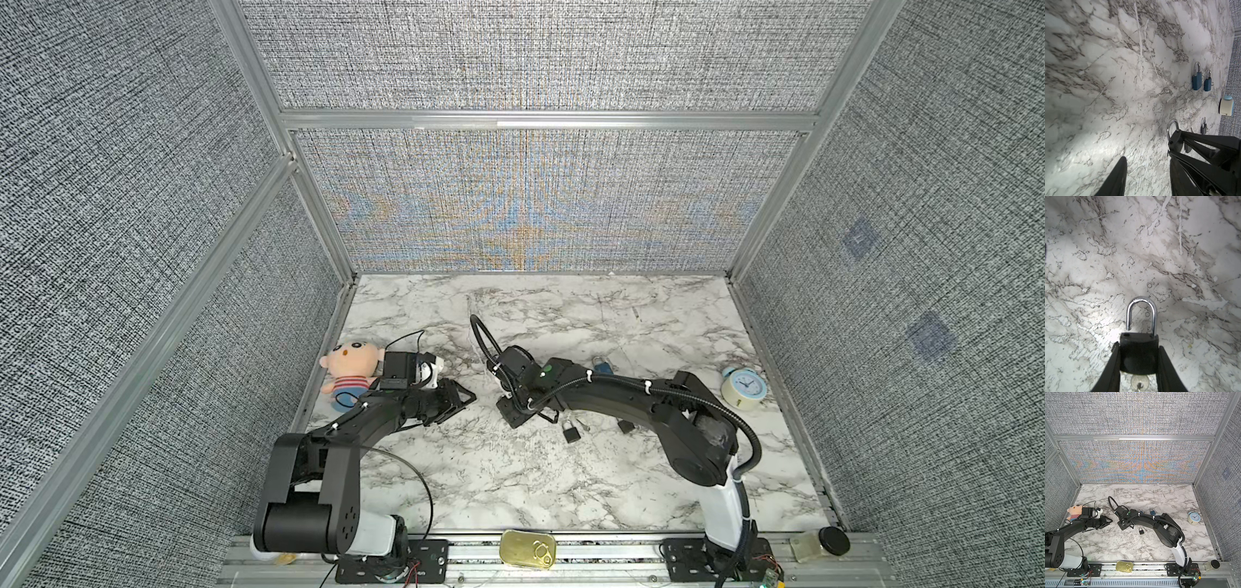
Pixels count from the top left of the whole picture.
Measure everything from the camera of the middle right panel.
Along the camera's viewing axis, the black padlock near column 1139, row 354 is 0.09 meters out.
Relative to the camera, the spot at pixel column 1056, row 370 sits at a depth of 0.14 meters.
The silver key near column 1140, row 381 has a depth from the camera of 0.09 meters.
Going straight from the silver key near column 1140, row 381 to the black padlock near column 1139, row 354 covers 0.02 meters.
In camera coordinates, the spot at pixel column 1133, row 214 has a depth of 0.12 meters.
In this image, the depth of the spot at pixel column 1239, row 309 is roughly 0.12 meters.
